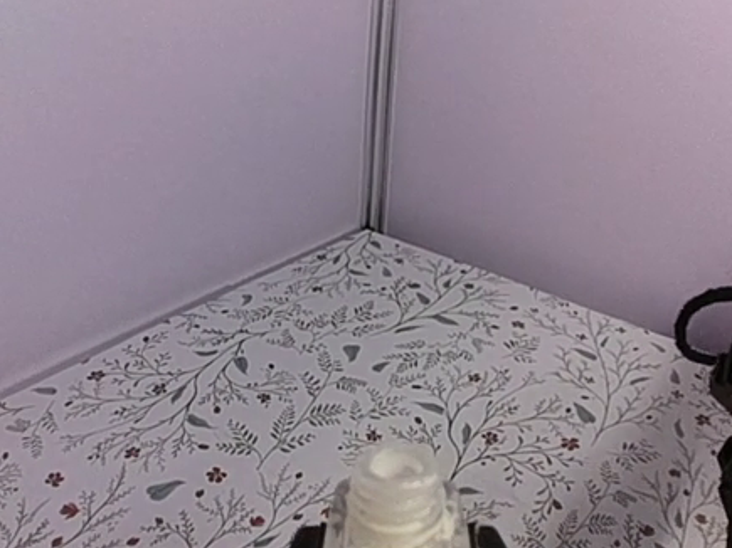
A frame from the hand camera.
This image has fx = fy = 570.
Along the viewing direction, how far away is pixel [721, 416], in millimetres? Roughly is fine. Approx. 516 millimeters.
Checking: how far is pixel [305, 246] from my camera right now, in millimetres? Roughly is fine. Approx. 846 millimeters.
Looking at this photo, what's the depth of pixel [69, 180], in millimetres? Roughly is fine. Approx. 526 millimeters.
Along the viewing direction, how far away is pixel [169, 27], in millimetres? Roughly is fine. Approx. 557 millimeters.
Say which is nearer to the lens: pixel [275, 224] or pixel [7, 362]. Pixel [7, 362].
